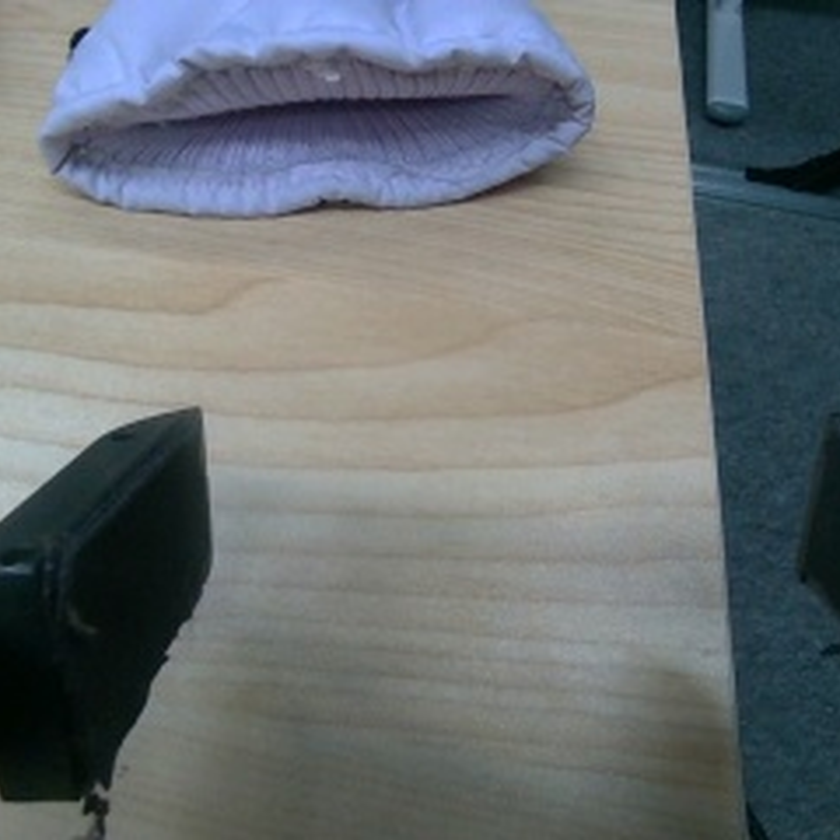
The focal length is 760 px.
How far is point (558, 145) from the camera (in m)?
0.169
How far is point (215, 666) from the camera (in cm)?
11.0
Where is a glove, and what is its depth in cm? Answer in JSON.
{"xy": [246, 106], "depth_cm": 15.3}
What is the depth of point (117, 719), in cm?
7.2
